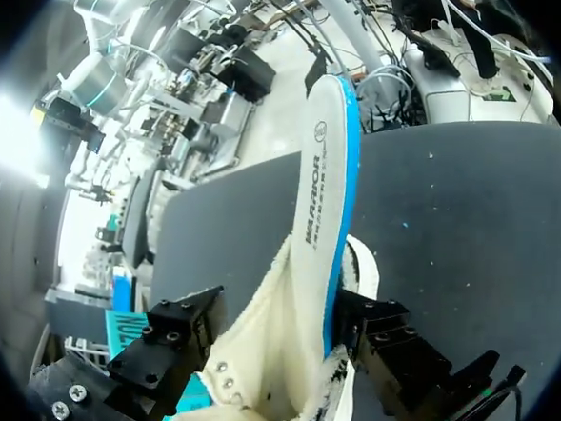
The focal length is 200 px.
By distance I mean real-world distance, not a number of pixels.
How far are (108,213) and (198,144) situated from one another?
3206 mm

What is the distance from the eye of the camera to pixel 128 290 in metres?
0.969

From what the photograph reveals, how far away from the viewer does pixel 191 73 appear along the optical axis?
163.4 cm

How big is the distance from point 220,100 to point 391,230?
2.134 meters

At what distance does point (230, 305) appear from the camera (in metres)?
0.249

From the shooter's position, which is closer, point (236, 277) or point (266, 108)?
point (236, 277)

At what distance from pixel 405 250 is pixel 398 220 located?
0.026m

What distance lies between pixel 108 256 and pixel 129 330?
490.9cm

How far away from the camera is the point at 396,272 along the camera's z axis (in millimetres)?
136

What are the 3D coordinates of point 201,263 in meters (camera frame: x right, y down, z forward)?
(-0.139, 0.092, 0.327)

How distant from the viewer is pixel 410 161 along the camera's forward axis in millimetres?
152

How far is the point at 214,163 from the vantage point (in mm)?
1959

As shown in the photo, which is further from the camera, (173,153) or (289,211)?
(173,153)

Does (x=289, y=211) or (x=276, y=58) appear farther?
(x=276, y=58)

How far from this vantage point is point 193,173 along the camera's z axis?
2346 mm

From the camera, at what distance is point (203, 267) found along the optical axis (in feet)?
1.050

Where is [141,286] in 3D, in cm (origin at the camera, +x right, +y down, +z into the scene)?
(-88.5, 47.3, 99.1)
